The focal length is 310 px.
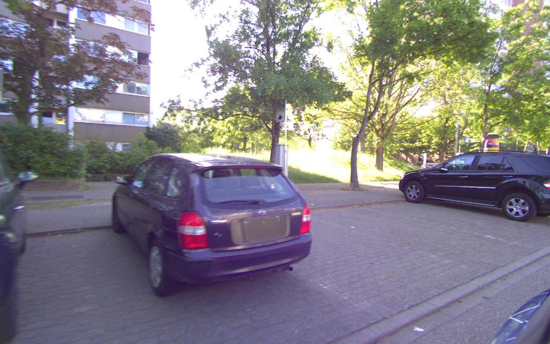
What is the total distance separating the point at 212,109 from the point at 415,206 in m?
11.6

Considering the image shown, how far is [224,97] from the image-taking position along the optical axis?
1692 cm

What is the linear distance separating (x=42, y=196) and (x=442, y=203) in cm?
1181

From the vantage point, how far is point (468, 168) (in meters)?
9.28

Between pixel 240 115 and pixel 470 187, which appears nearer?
pixel 470 187

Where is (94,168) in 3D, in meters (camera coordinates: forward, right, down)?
(15.96, -9.35, -0.19)

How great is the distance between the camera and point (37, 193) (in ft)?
27.9

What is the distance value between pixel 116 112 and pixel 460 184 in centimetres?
2934

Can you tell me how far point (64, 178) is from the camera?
999cm

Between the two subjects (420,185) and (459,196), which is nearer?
(459,196)

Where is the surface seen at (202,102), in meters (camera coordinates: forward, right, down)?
(16.72, -3.91, -3.62)

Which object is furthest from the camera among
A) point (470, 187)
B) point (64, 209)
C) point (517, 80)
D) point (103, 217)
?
point (517, 80)

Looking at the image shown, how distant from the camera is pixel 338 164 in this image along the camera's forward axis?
22968 millimetres

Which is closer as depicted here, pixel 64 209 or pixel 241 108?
pixel 64 209

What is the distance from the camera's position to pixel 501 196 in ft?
28.1

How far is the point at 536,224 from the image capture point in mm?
7549

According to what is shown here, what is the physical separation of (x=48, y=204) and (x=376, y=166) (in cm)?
1949

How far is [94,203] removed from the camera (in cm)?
732

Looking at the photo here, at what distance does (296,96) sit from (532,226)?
7730mm

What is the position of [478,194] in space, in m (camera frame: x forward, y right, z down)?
(9.03, 5.78, 0.60)

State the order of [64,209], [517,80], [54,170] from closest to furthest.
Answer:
[64,209] → [54,170] → [517,80]

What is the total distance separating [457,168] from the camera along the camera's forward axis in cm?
961

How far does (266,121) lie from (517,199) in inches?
432
